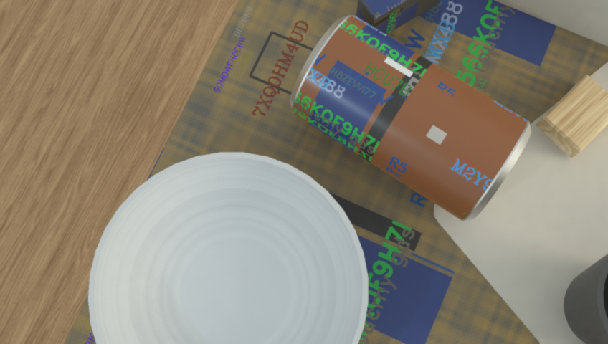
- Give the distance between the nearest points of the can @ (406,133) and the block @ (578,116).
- 20 millimeters
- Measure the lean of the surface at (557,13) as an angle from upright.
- 0 deg
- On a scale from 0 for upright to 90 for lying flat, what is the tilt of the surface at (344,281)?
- 35 deg
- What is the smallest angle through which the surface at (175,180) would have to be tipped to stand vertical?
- 27 deg
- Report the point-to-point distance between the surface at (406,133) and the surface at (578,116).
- 117 millimeters
